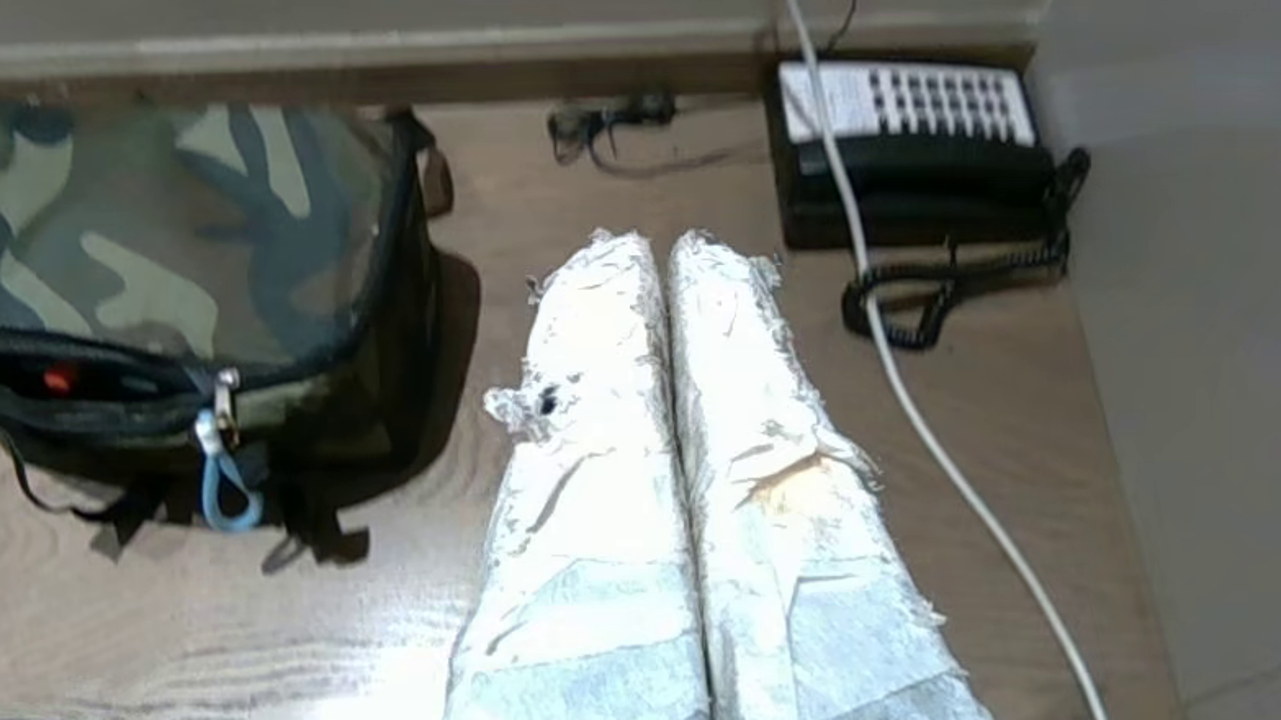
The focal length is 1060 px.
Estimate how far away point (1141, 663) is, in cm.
68.6
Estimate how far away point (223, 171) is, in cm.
68.4
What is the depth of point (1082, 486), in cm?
74.3
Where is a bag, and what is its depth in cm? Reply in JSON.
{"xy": [161, 295], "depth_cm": 64.6}
